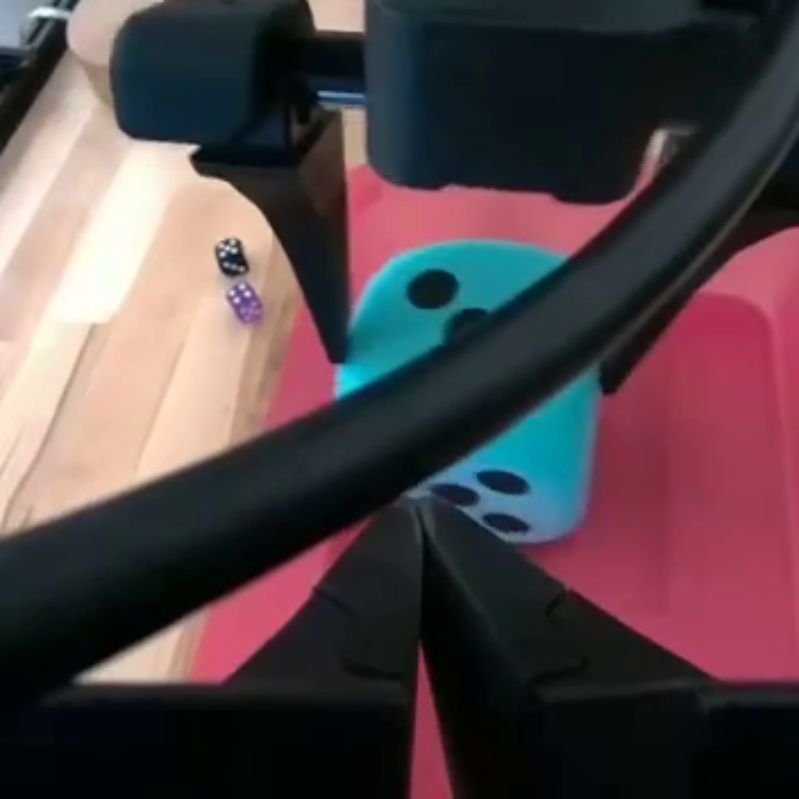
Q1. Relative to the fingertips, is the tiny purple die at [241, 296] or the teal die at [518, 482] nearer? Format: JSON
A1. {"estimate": "teal die"}

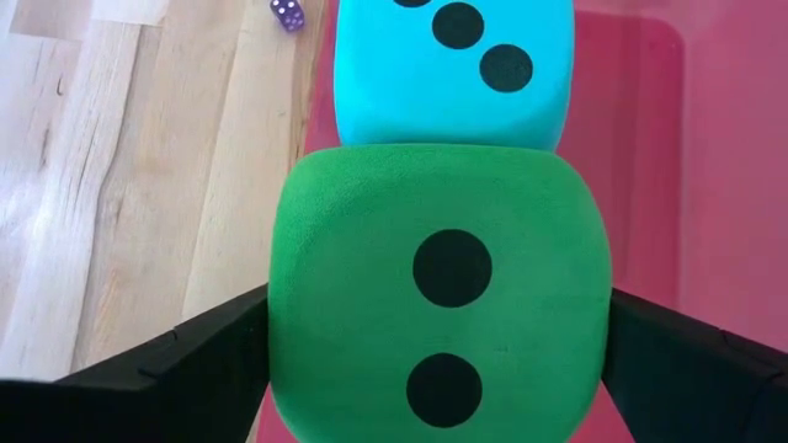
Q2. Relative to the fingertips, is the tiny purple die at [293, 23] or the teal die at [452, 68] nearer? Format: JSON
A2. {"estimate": "teal die"}

